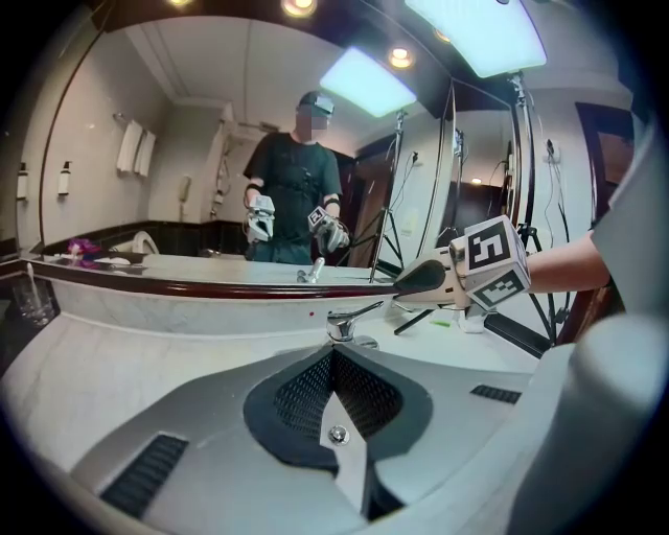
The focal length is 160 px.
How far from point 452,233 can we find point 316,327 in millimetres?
847

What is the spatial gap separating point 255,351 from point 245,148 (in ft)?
7.728

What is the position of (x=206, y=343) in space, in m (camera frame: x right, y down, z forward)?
(-0.266, 0.167, 0.260)

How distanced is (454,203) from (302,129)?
37.73 inches

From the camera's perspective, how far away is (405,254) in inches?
39.03

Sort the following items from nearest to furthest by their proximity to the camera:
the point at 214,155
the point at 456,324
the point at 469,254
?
the point at 469,254
the point at 456,324
the point at 214,155

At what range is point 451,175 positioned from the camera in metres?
0.731

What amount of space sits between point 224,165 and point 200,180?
2.059 feet

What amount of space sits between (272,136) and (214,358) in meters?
1.022

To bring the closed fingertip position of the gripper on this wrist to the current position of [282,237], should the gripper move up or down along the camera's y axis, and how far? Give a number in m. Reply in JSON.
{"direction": "up", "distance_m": 0.205}

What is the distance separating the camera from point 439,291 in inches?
7.67

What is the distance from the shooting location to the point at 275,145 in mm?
701

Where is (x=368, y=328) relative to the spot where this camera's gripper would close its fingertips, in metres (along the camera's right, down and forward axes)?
(0.105, 0.145, 0.351)

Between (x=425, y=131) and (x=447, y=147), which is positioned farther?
(x=425, y=131)

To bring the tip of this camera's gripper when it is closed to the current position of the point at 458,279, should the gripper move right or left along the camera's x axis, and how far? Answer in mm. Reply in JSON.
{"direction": "right", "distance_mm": 160}

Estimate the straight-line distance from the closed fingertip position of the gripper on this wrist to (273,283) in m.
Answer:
0.255

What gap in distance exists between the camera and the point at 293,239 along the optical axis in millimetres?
880

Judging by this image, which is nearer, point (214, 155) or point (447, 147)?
point (447, 147)

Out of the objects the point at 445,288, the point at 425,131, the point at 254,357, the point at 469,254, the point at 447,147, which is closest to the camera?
the point at 469,254

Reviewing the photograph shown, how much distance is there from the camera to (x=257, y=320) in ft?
1.058

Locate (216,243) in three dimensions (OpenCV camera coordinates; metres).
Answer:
(-1.589, -0.288, 1.882)

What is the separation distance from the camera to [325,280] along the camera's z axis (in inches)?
31.01

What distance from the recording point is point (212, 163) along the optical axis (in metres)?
1.162

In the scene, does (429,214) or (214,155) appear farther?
(214,155)

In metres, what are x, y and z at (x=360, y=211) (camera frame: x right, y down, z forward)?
(0.380, -0.723, 2.048)

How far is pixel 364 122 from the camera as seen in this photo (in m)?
1.436

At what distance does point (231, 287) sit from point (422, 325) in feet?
2.039
